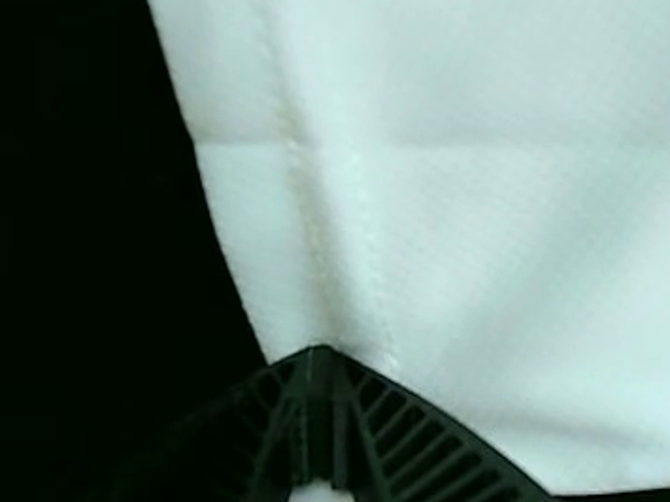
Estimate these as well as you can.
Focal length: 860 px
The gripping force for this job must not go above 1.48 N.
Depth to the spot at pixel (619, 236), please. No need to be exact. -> Approximately 147 millimetres
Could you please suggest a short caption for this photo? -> Pale stitched fabric above black gripper
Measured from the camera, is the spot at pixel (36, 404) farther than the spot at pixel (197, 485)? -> Yes
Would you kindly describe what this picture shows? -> A pale, whitish piece of fabric with a stitched edge lies against a black background, with black ribbed gripper fingers at the bottom of the view.
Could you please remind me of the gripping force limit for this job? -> 1.48 N
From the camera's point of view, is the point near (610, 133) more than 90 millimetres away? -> Yes
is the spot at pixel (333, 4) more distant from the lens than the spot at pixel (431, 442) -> Yes
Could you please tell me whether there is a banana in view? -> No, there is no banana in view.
